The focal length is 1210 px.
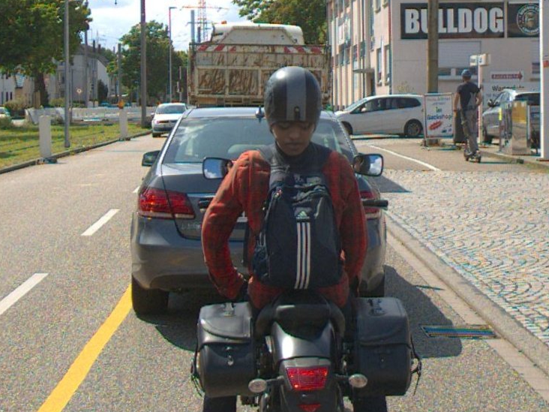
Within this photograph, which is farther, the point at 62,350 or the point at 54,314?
the point at 54,314

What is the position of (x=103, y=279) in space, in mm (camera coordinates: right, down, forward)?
(-1482, 607, 10622)

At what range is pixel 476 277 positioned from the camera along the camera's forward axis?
10.8m

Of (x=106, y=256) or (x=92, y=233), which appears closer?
(x=106, y=256)

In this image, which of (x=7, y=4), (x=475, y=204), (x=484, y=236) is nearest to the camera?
(x=484, y=236)

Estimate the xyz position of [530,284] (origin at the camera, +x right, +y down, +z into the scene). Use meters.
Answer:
(2.11, 0.61, 10.04)

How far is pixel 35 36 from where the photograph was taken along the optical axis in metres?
73.7

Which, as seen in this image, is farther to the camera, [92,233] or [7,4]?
[7,4]

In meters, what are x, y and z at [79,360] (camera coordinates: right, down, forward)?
(-1.18, 0.89, 7.48)

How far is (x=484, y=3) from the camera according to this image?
49.2m

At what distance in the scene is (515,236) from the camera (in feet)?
44.0

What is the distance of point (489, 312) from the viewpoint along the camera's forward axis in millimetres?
9101

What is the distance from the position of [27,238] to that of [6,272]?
2.66 metres

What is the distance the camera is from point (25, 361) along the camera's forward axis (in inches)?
288

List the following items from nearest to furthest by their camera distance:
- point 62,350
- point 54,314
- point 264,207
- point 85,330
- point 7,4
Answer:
1. point 264,207
2. point 62,350
3. point 85,330
4. point 54,314
5. point 7,4

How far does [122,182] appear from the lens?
74.1ft

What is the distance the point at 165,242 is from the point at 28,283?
9.29 ft

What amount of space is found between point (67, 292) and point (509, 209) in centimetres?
805

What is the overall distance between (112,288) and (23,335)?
2.07 meters

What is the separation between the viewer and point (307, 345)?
4532 millimetres

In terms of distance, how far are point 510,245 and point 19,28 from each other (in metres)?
64.0

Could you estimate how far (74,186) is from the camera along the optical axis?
2183cm

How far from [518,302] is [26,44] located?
67196 mm
